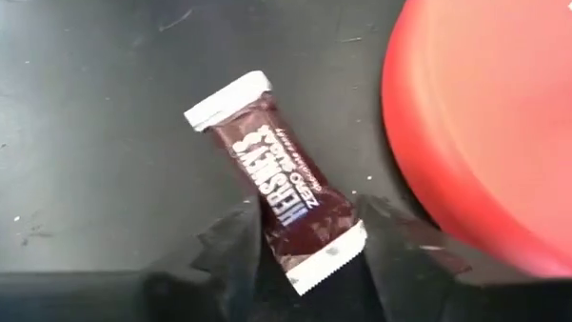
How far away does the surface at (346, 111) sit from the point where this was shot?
10.1cm
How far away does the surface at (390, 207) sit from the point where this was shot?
9.2cm
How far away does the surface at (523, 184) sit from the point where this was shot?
8.8cm
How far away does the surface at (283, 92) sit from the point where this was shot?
10.4cm
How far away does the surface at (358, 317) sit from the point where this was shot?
9.2cm
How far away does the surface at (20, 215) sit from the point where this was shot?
10.1cm
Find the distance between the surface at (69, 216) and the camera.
10.0cm
